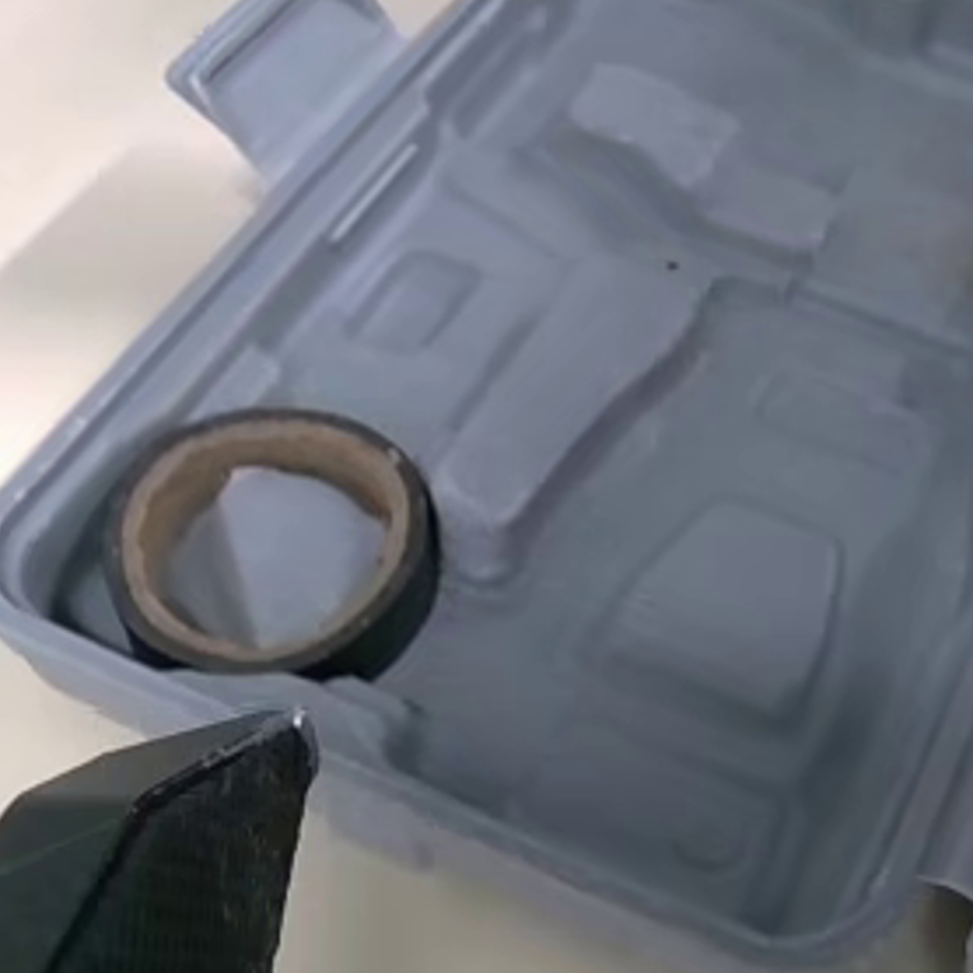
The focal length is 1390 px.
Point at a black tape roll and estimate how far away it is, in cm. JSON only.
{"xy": [187, 463], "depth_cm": 18.4}
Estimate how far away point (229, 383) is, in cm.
19.3
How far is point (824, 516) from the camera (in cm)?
19.5
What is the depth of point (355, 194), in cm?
21.2
